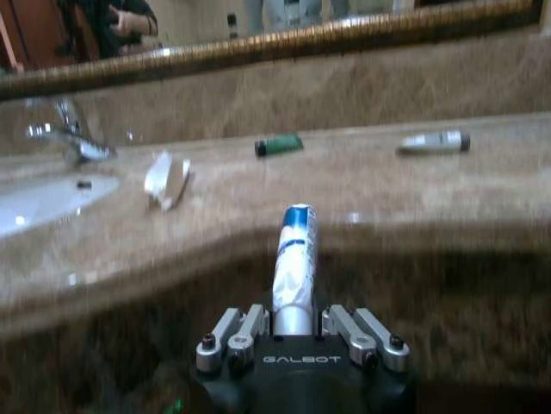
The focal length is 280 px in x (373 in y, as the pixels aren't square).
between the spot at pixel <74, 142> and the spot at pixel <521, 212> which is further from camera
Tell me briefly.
The spot at pixel <74, 142>.
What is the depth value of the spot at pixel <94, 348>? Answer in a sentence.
I'd say 32.3 cm.
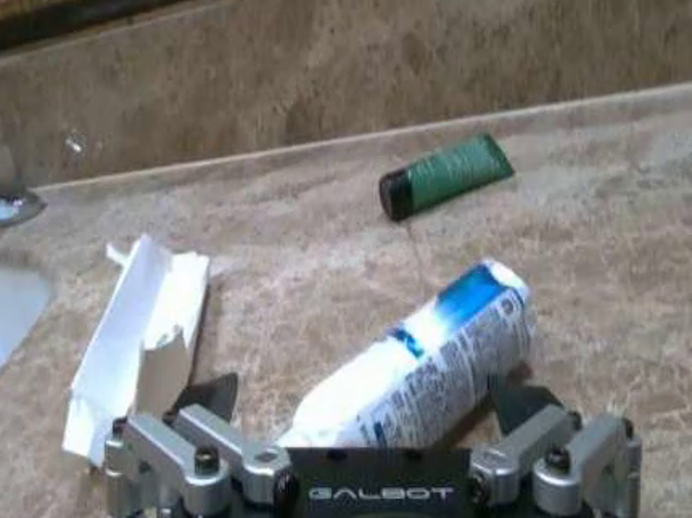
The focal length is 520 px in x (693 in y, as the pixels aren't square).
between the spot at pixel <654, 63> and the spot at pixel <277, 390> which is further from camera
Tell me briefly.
The spot at pixel <654, 63>.
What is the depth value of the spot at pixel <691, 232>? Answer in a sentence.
I'd say 29.8 cm.
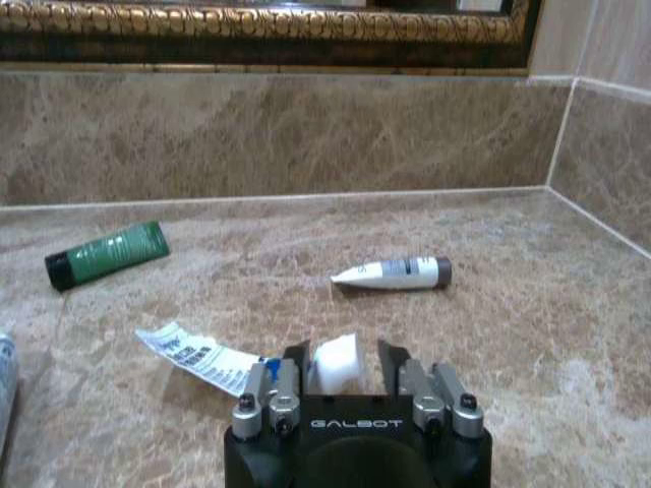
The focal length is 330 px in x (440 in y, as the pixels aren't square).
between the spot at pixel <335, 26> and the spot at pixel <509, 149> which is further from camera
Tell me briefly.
The spot at pixel <509, 149>.
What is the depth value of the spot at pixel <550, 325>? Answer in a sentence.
I'd say 29.1 cm.
